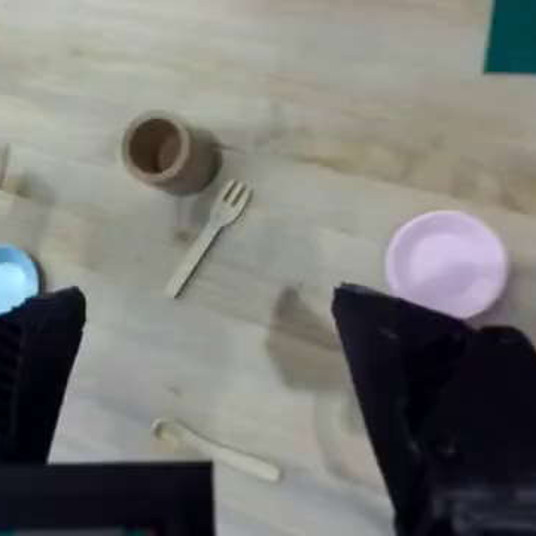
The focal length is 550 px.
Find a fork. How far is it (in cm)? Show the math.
Location: (209, 237)
Edges: (177, 297), (242, 182)
Size in pixels = √((242 − 177)² + (297 − 182)²) = 132 px
Real size ≈ 11.2 cm
Distance = focal length × real size / size in pixels = 550 × 11.2 / 132 = 46.7 cm
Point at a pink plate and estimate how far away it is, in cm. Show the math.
Location: (445, 261)
Edges: (389, 241), (507, 280)
Size in pixels = √((507 − 389)² + (280 − 241)²) = 124 px
Real size ≈ 8.4 cm
Distance = focal length × real size / size in pixels = 550 × 8.4 / 124 = 37.3 cm
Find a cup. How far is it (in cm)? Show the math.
Location: (161, 152)
Edges: (125, 132), (214, 176)
Size in pixels = √((214 − 125)² + (176 − 132)²) = 99 px
Real size ≈ 8.1 cm
Distance = focal length × real size / size in pixels = 550 × 8.1 / 99 = 45.0 cm
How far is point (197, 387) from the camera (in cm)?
45.4
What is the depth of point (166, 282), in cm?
47.0
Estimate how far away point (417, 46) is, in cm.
41.6
